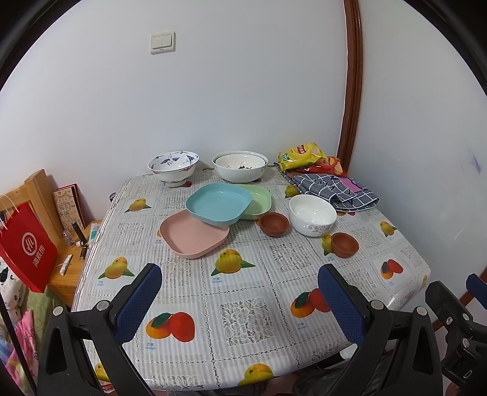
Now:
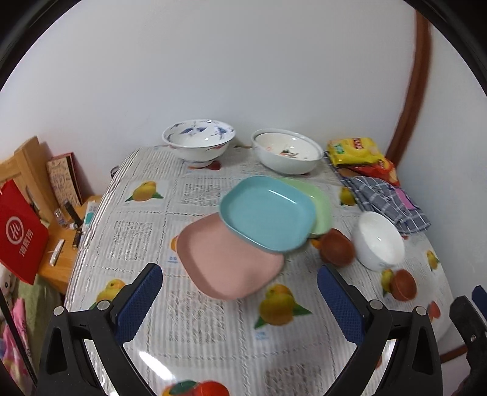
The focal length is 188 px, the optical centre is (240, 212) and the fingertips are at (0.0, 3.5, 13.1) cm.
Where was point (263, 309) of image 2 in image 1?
[218, 263]
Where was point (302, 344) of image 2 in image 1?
[248, 286]
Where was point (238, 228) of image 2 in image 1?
[198, 213]
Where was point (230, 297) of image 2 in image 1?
[194, 255]
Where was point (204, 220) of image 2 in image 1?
[177, 214]
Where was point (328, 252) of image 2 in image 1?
[268, 227]
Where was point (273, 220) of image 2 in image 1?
[223, 208]
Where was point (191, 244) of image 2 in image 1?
[170, 230]
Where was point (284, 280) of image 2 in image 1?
[234, 247]
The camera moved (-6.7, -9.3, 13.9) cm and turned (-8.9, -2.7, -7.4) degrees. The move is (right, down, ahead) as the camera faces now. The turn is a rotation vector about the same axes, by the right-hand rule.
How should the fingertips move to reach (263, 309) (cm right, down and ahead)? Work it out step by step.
Match in image 1: (218, 263)
Lens distortion: too large to triangulate
Estimated depth ≈ 23.2 cm
Right of the camera ≈ 3.1 cm
Down from the camera ≈ 13.3 cm
Offset = (right, down, depth) - fingertips = (3.1, 13.3, 23.2) - (0.0, 3.5, 13.1) = (3.1, 9.8, 10.1) cm
Would closing now pinch that exact spot? no
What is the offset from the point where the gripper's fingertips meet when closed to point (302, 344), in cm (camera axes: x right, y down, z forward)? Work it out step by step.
Match in image 1: (248, 286)
Lens distortion: too large to triangulate
Estimated depth ≈ 19.5 cm
Right of the camera ≈ 8.3 cm
Down from the camera ≈ 17.8 cm
Offset = (right, down, depth) - fingertips = (8.3, 17.8, 19.5) - (0.0, 3.5, 13.1) = (8.3, 14.3, 6.4) cm
Would closing now pinch that exact spot? no
